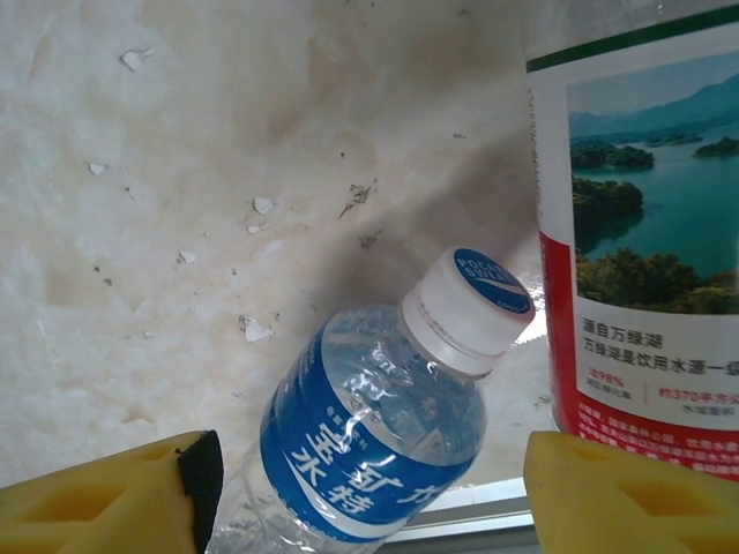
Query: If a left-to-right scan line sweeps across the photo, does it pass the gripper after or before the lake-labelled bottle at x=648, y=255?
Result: before
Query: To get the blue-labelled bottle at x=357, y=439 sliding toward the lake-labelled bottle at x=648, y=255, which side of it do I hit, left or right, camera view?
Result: left
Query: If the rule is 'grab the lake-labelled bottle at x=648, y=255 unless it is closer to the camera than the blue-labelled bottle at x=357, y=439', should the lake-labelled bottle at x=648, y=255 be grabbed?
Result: no
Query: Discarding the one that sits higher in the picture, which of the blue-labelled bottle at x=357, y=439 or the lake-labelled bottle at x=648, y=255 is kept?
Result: the blue-labelled bottle
